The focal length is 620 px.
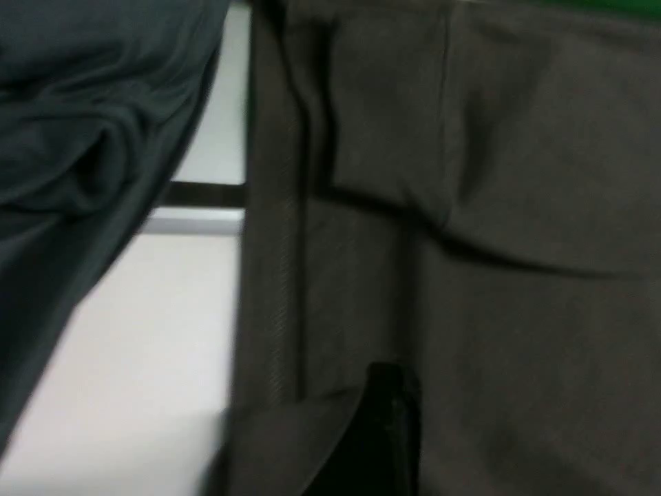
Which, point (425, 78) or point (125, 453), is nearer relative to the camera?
point (125, 453)

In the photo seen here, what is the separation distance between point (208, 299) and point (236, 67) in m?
0.10

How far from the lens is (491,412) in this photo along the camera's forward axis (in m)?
0.26

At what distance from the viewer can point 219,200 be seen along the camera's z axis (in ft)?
0.81

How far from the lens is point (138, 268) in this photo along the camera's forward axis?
0.765 ft

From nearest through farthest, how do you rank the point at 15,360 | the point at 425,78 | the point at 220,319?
the point at 15,360 < the point at 220,319 < the point at 425,78

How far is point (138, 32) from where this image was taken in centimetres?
21.5

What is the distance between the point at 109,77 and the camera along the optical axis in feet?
0.68

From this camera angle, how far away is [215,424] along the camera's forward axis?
22.8 cm

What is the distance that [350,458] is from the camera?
0.09m

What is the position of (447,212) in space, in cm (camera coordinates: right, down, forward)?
(5.2, -1.6, 27.3)

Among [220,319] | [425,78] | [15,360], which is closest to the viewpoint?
[15,360]

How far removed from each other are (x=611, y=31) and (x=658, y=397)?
18.8cm

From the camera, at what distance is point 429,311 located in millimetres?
261

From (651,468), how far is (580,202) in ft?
0.41

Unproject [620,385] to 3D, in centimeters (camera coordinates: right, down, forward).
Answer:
(13.3, 6.3, 28.1)

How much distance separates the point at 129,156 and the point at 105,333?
63mm

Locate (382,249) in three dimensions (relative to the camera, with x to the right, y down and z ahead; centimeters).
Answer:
(2.2, 0.0, 26.2)

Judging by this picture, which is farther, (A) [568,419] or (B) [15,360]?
(A) [568,419]

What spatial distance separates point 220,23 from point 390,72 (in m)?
0.08

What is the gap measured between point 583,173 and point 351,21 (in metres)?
0.13

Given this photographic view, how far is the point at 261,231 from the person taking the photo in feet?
0.82

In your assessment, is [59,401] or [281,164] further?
[281,164]
